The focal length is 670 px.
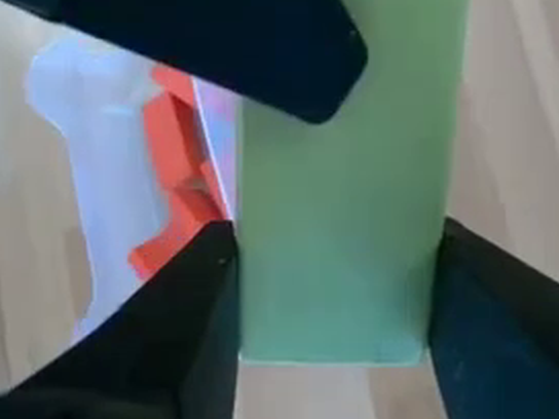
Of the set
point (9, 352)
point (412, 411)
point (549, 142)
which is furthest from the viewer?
point (9, 352)

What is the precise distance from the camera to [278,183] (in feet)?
0.311

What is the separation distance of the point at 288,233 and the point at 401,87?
0.086ft

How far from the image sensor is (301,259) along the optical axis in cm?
9.8

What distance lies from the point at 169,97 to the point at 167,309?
36.1 centimetres

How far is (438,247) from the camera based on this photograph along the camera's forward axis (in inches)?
3.82

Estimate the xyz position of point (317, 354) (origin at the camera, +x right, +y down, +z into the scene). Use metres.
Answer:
(0.006, 0.022, 0.102)

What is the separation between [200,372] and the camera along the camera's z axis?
0.067m

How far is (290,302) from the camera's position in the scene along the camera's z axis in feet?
0.327

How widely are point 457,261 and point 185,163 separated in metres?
0.334

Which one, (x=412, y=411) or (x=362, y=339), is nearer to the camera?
(x=362, y=339)

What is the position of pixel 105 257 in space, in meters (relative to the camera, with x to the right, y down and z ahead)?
(-0.112, 0.030, 0.431)

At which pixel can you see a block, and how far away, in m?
(358,146), 0.093 m

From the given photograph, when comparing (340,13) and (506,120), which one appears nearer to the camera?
(340,13)

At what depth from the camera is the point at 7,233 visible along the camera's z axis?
0.583 meters

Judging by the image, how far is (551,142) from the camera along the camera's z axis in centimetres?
31.6

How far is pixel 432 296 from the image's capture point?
0.328ft
